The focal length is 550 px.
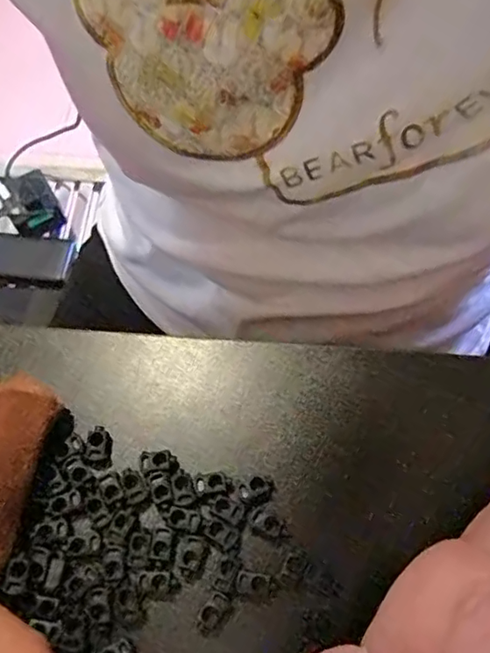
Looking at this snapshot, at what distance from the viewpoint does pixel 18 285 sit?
30.36 inches

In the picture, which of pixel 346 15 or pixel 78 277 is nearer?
pixel 346 15

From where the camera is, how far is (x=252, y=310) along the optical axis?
0.354m

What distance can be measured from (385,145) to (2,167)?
800 millimetres

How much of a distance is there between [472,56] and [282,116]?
72mm

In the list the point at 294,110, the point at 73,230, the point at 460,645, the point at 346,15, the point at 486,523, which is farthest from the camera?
the point at 73,230

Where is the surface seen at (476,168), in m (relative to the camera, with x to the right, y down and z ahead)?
(0.093, -0.063, 0.229)

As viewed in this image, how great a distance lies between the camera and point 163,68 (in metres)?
0.222

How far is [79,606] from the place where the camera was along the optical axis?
20.4cm

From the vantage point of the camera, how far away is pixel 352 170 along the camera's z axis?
0.237 metres

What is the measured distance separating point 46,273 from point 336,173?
0.624 m

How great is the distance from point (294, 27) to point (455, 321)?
0.250 metres

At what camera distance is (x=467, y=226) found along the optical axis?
250mm

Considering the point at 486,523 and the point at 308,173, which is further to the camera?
the point at 308,173

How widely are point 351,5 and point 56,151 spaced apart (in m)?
0.776

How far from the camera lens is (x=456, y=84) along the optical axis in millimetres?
208

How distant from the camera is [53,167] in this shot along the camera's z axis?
0.878 m

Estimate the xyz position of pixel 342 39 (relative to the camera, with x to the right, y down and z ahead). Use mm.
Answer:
(35, -103, 210)

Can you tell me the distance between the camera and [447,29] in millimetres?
200

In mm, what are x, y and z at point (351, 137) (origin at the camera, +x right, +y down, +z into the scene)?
(42, -75, 228)

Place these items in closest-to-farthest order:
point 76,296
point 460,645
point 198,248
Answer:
point 460,645
point 198,248
point 76,296

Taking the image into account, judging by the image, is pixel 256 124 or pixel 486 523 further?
pixel 256 124

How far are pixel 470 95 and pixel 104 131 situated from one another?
0.568 ft
